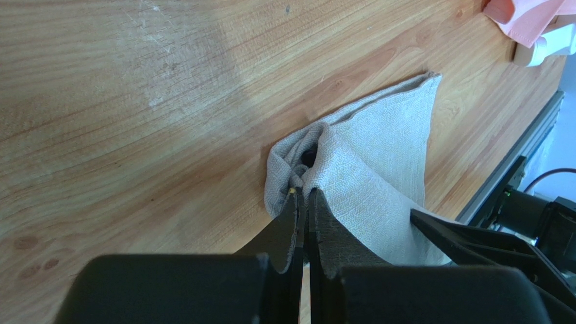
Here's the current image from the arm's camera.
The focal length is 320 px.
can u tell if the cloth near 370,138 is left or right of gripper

right

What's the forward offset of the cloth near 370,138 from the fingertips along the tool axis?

5.7 centimeters

